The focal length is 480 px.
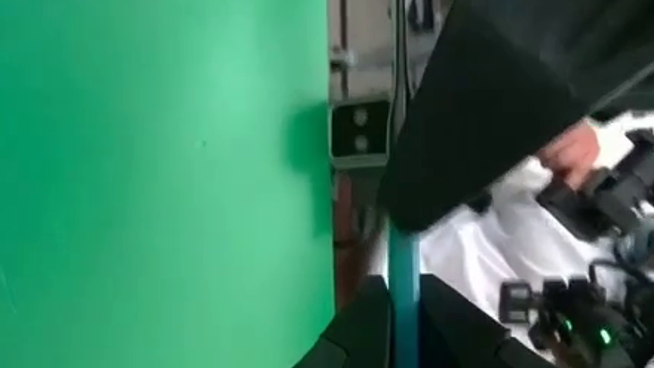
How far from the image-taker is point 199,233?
0.207 meters

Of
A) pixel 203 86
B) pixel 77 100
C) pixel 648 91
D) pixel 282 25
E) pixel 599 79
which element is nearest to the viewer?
pixel 599 79

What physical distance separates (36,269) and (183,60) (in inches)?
4.02

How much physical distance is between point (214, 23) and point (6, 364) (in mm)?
158

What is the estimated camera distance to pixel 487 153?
0.267 feet

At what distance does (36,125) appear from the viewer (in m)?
0.149

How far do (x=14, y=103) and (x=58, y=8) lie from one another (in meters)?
0.036

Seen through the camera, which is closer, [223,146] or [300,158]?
[223,146]

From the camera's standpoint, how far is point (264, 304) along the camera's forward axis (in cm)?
24.3

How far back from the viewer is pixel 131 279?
17.4cm

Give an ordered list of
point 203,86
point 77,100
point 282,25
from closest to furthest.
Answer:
point 77,100 → point 203,86 → point 282,25

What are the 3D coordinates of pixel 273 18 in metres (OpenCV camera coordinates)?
(-0.029, -0.090, 0.272)

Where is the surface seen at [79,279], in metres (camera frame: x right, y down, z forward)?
(-0.079, 0.031, 0.156)

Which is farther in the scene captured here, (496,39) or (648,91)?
(648,91)

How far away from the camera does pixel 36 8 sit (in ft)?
0.502

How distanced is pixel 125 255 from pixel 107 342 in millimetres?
30

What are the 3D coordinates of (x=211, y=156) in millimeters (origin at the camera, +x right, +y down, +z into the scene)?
(-51, -12, 218)

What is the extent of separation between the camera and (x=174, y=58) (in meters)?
0.203

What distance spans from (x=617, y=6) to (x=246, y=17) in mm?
202

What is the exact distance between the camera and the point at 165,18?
0.655 ft

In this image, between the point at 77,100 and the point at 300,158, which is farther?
the point at 300,158

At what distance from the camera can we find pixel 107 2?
176mm

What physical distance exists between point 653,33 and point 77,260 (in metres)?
0.162
